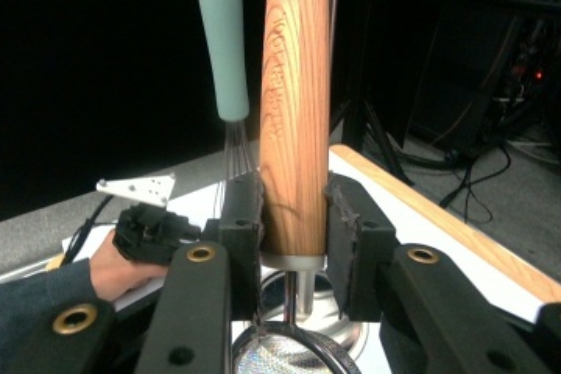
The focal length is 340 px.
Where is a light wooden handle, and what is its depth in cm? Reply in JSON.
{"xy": [296, 38], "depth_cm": 10.3}
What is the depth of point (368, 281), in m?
0.077
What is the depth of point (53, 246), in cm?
135.4
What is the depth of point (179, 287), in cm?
6.2
